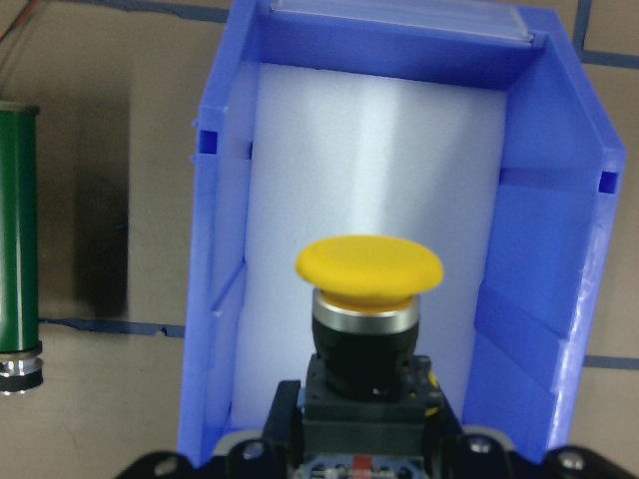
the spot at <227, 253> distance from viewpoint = 269 mm
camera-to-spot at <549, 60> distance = 270 mm
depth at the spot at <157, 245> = 318 mm
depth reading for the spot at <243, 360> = 325 mm
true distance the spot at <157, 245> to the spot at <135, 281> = 30 mm
